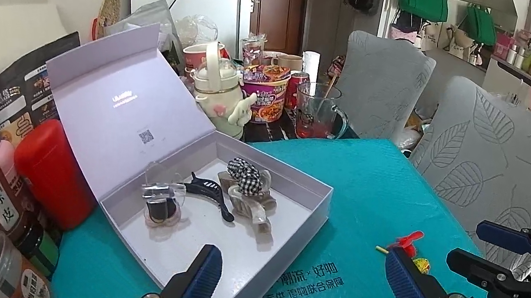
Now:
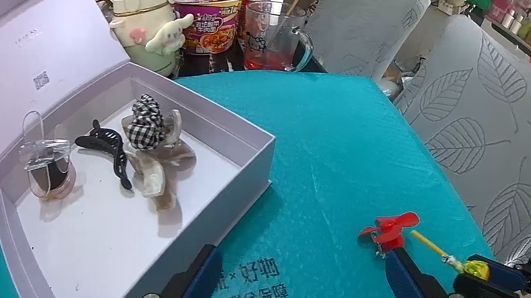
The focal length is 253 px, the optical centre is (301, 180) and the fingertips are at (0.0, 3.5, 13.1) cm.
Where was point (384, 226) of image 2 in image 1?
[401, 241]
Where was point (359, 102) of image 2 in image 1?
[384, 160]
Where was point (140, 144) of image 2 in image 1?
[248, 192]
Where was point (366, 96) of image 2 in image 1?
[388, 155]
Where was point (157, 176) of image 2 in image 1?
[262, 212]
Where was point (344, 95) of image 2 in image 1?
[373, 156]
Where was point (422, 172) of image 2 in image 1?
[430, 207]
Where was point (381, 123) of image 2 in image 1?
[400, 175]
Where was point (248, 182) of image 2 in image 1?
[316, 218]
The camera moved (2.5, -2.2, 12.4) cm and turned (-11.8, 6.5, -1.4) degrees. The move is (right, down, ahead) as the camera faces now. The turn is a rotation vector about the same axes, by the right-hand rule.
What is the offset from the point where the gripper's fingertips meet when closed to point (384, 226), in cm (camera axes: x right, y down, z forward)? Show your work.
Same point in image 1: (401, 241)
Lens distortion: too large to triangulate
Estimated depth ≈ 19.9 cm
Right of the camera ≈ 6.9 cm
Down from the camera ≈ 3.8 cm
Offset = (right, down, depth) - fingertips = (6.9, 3.8, 19.9) - (0.0, 3.5, 13.1) = (6.9, 0.3, 6.8) cm
Would the fingertips close on that exact spot? no
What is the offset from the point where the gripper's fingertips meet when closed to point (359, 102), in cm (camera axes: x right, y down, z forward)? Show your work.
Same point in image 1: (384, 160)
Lens distortion: small
Corrected for the turn = (384, 160) rotated by (11.8, -6.5, 1.4) degrees = (357, 109)
Parallax in y = 109 - 102 = 7 px, too small to triangulate
Estimated depth ≈ 32.2 cm
Right of the camera ≈ 7.9 cm
Down from the camera ≈ -10.6 cm
Offset = (right, down, depth) - fingertips = (7.9, -10.6, 32.2) - (0.0, 3.5, 13.1) = (7.9, -14.1, 19.1) cm
Would the fingertips close on that exact spot? no
